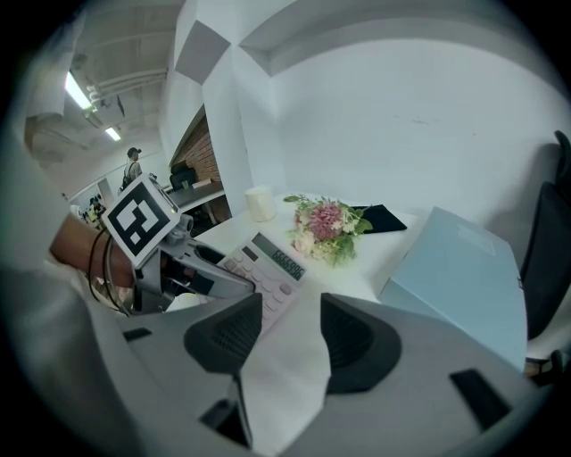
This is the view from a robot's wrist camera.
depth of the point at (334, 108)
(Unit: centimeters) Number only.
38.8
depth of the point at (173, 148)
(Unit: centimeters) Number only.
198.4
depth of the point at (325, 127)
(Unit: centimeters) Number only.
44.7
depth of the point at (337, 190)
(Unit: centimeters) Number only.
54.1
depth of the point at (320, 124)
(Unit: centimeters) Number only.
45.2
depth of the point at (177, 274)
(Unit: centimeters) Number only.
12.1
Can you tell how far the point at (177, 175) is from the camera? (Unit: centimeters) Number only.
180.3
